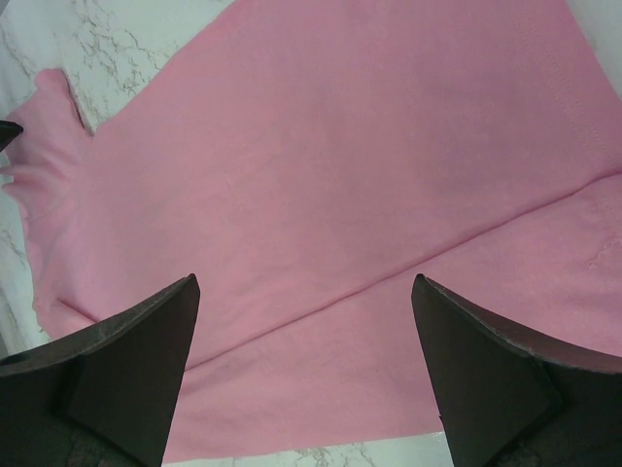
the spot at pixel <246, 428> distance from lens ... 13.8 in
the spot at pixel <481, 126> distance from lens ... 8.9 in
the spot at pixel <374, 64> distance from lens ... 9.9 in
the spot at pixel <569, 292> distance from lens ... 8.4 in
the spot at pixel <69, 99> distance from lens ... 17.0 in
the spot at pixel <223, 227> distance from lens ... 13.2 in
